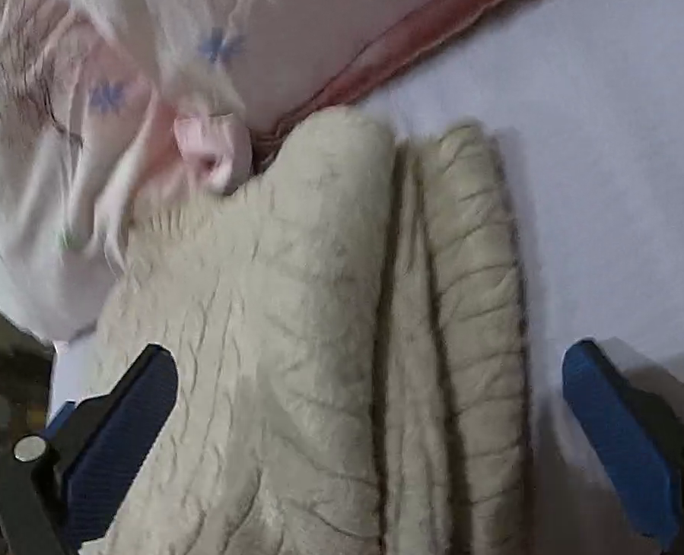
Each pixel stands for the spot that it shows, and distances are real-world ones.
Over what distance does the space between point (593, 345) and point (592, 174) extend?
5.2 cm

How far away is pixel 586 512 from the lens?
0.096m

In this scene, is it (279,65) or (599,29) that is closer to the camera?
(599,29)

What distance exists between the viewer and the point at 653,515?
59 mm

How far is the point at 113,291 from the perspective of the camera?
0.379m

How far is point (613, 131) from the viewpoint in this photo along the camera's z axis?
11.5 cm

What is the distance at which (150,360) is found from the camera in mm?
109

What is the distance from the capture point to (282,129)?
0.791 feet

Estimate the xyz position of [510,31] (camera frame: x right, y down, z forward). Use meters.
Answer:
(0.064, -0.094, 0.153)

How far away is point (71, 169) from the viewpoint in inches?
11.14

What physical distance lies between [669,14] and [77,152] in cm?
33.2

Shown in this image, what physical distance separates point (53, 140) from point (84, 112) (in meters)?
0.038

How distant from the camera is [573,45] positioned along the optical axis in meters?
0.130

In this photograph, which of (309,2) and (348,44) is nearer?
(309,2)

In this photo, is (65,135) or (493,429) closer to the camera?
(493,429)

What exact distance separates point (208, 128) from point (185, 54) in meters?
0.053

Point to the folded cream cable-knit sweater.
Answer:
[328,369]

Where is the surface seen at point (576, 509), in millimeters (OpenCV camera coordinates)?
(58, 62, 98)
